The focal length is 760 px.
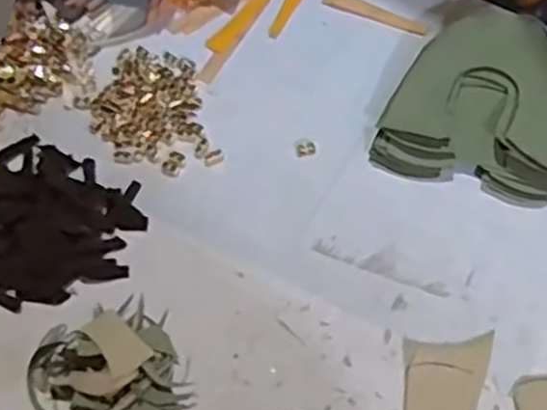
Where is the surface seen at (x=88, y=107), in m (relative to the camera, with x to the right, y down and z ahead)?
(-0.167, -0.092, 0.756)

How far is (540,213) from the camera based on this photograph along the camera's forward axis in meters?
0.637

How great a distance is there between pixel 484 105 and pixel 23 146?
42.0 cm

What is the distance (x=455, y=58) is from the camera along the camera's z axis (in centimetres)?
69.2

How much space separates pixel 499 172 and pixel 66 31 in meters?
0.451

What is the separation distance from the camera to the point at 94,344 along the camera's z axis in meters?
0.608

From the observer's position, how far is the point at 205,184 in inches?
27.62

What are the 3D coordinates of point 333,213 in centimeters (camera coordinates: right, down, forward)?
(5.6, 0.7, 67.1)

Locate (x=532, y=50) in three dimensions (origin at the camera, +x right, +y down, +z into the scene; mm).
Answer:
(241, -144, 676)

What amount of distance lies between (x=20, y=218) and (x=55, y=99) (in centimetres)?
14.4

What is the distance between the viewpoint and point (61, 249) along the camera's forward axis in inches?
26.46

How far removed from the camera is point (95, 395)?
0.595 meters

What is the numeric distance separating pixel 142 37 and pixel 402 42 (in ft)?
0.840

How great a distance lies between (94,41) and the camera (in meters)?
0.787

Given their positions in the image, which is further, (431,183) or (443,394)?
(431,183)

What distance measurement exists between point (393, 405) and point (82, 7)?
496mm

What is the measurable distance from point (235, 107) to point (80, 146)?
143mm

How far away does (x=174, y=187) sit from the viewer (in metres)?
0.705

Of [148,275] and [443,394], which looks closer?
[443,394]

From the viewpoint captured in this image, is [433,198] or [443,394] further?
[433,198]

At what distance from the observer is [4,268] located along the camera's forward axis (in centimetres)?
66.8
